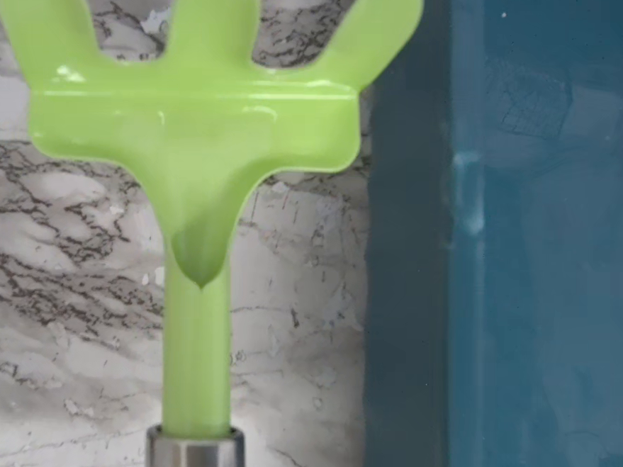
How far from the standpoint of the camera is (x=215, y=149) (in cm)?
8.9

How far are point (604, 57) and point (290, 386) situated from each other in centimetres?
17.6

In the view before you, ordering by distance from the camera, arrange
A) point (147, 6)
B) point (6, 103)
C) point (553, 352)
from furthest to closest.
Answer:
point (553, 352), point (147, 6), point (6, 103)

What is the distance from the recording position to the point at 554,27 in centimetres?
22.1

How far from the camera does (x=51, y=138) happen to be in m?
0.084

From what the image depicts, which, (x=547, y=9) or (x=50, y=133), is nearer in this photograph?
(x=50, y=133)

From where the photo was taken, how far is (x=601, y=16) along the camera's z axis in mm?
230

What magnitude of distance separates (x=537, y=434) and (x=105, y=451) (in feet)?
0.508

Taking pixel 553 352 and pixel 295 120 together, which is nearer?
pixel 295 120

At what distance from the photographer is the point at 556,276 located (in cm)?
20.9

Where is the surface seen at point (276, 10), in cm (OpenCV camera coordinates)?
(-1.5, -7.7, 18.3)

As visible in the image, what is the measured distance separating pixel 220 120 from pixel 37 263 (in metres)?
0.090

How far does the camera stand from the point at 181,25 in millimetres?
85

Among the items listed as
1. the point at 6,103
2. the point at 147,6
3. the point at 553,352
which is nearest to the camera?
the point at 6,103

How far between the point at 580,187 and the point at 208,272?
0.180 m

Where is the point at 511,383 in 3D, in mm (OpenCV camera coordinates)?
(68, 51, 196)

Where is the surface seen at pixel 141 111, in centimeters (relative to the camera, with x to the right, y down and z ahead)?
(-3.2, -2.2, 8.6)

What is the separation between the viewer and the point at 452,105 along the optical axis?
0.112m

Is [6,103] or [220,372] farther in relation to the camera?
[6,103]

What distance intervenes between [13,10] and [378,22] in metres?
0.063

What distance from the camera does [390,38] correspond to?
0.307ft

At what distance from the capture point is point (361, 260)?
183mm
